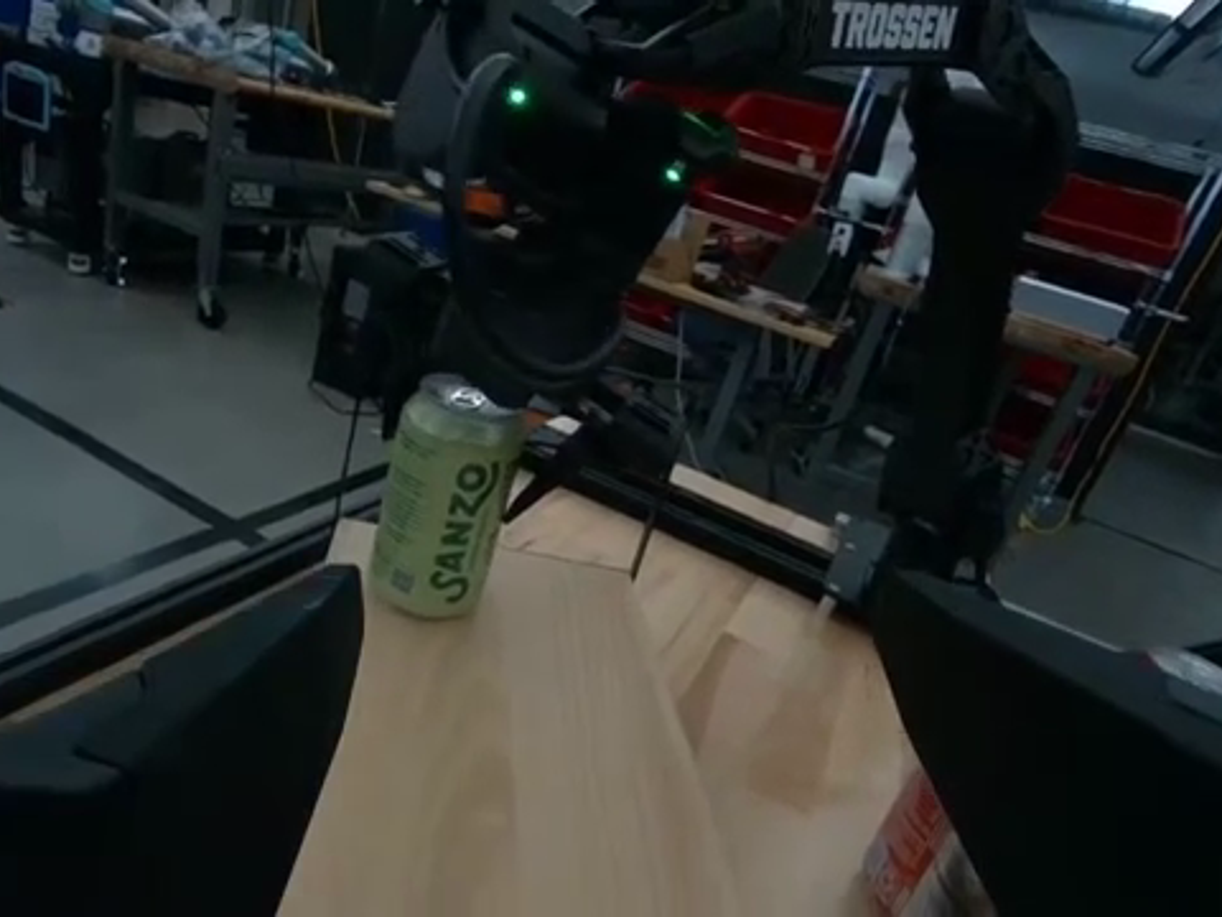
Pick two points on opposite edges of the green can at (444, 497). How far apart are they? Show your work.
Physical size ≈ 6.2 cm
Endpoints: (388, 482), (501, 514)
Size in pixels = √((501 − 388)² + (514 − 482)²) = 117 px
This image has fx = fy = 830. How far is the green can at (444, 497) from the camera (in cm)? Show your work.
Depth = focal length × physical size ÷ size in pixels = 830 × 6.2 ÷ 117 = 44.0 cm
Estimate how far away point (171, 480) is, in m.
2.33
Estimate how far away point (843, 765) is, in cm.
51.3
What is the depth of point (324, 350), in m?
3.35
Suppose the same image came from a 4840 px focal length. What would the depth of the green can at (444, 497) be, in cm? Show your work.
Depth = focal length × physical size ÷ size in pixels = 4840 × 6.2 ÷ 117 = 256.5 cm
